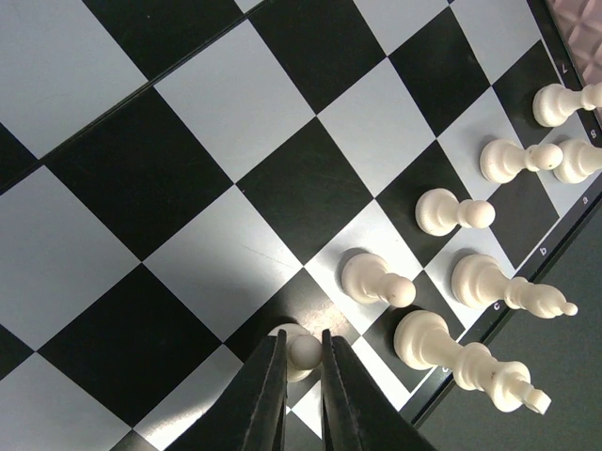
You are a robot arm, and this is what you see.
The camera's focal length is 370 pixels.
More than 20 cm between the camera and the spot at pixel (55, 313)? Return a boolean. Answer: false
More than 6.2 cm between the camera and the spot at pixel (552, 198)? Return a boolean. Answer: true
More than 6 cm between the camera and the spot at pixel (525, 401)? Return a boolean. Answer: true
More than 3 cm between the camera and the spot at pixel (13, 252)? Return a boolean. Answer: true
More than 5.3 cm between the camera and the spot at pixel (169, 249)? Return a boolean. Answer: true
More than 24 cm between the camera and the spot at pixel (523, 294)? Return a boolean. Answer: false
